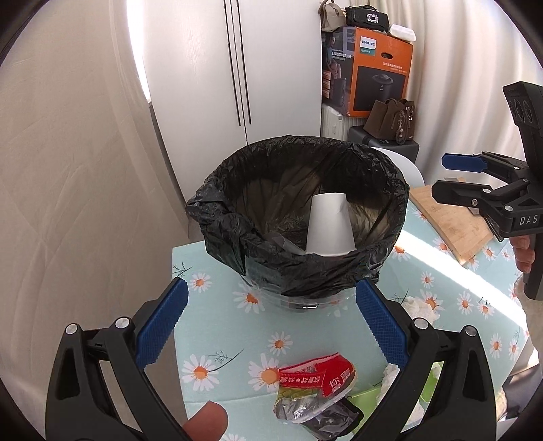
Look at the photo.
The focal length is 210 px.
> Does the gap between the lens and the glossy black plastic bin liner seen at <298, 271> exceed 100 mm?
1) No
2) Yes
2
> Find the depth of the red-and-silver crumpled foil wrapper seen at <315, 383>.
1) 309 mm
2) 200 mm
2
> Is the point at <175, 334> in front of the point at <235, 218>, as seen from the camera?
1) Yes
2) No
2
